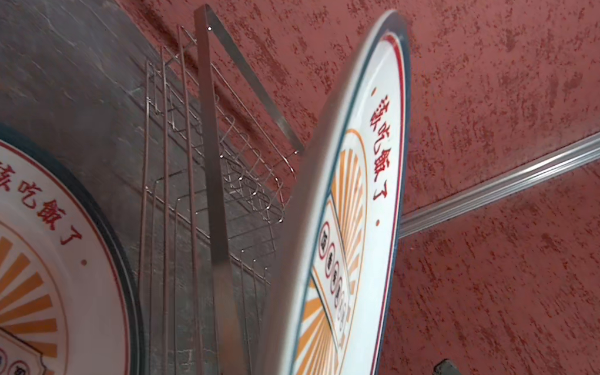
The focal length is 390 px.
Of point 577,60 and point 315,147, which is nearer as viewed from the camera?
point 315,147

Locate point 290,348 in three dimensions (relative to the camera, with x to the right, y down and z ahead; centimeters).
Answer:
(-0.2, 2.8, 7.5)

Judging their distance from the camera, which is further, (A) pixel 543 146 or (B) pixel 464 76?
(A) pixel 543 146

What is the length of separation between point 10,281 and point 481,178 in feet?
3.043

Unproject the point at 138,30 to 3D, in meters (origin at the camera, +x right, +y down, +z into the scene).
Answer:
(-0.208, -0.188, 0.484)

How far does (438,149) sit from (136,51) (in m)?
0.600

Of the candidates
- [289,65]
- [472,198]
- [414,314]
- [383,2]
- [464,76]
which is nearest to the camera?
[383,2]

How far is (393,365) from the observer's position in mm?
847

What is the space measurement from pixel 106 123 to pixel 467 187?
0.812m

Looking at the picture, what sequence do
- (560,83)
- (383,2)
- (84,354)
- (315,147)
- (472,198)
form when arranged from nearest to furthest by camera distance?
(315,147) → (84,354) → (383,2) → (560,83) → (472,198)

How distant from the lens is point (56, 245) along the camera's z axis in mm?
219

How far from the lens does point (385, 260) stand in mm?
232

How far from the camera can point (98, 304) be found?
8.96 inches

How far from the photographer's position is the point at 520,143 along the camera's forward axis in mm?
864

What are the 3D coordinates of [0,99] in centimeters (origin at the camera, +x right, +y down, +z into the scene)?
(-20.7, -5.7, 25.0)

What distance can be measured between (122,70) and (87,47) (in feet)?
0.164

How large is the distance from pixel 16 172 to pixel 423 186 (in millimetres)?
822

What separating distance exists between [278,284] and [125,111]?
372mm

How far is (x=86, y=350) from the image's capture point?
0.696 feet

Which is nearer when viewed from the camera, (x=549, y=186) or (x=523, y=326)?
(x=523, y=326)

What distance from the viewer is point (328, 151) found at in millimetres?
88

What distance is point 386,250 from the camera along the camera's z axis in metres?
0.230

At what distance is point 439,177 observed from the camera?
89.6 cm
